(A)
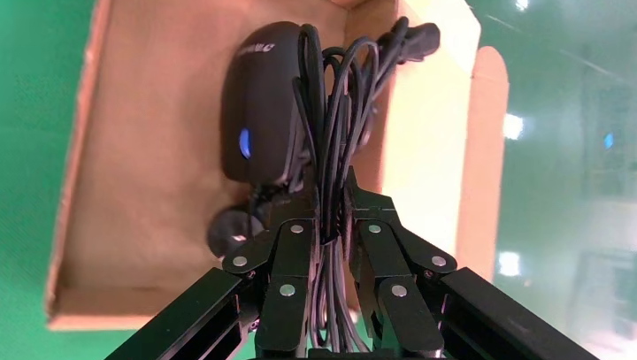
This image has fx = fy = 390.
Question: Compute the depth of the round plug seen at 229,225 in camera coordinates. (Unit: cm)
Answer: 24.6 cm

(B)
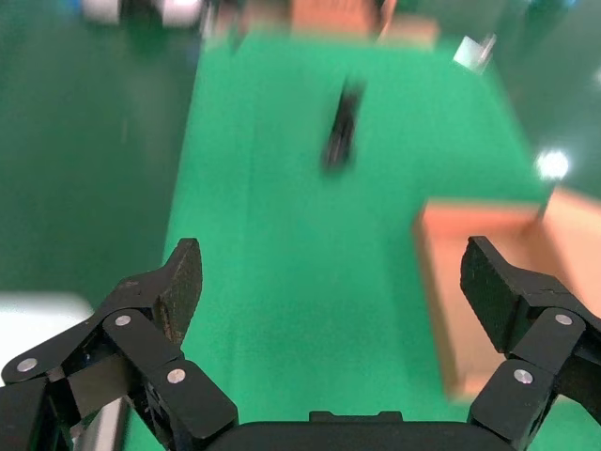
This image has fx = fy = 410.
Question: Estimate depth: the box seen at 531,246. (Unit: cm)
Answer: 58.8 cm

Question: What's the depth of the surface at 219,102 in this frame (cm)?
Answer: 72.0 cm

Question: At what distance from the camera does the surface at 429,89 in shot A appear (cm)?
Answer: 36.5 cm

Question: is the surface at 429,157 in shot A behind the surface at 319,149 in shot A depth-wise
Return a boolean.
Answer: True

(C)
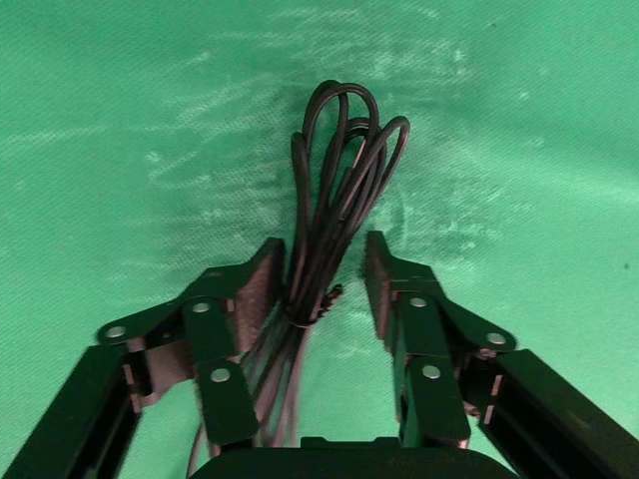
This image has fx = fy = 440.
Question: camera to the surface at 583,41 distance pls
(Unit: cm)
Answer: 16.5 cm

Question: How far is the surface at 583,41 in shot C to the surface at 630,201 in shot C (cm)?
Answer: 6.8 cm

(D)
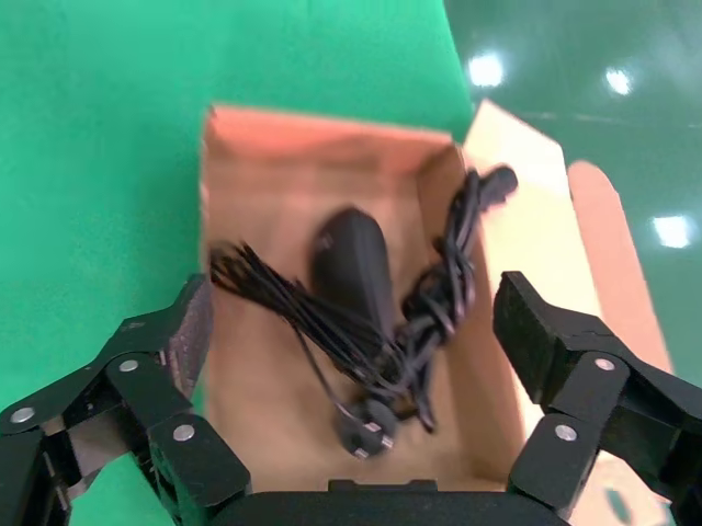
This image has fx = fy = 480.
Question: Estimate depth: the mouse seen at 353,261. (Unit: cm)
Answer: 30.2 cm

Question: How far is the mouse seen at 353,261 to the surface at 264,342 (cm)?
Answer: 7.7 cm

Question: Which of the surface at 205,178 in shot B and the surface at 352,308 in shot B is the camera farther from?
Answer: The surface at 205,178 in shot B

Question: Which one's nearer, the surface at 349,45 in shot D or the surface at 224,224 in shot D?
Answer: The surface at 224,224 in shot D

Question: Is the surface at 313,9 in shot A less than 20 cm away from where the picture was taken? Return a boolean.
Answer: False

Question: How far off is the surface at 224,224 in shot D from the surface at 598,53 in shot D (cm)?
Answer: 51.9 cm

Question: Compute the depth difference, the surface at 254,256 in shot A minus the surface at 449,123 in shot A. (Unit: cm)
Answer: -28.9 cm

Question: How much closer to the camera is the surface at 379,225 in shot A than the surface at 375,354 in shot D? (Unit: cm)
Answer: 17.0 cm

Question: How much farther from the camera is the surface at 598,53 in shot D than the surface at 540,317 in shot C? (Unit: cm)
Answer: 39.5 cm

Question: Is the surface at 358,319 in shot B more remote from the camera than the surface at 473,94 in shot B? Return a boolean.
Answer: False

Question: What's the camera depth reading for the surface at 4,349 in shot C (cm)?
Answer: 15.2 cm

